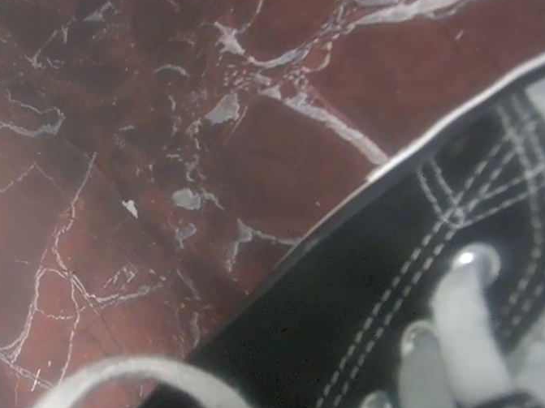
The range from the camera to pixel column 534, row 373 is 10.1 centimeters.
Pixel column 119, row 46 lies at roughly 23.4 centimeters from the camera.
Pixel column 98, row 254 sits 21.0 centimeters from the camera.
In terms of distance to the camera, between pixel column 536, row 121 and pixel column 67, row 131 the larger belongs to pixel column 67, row 131.
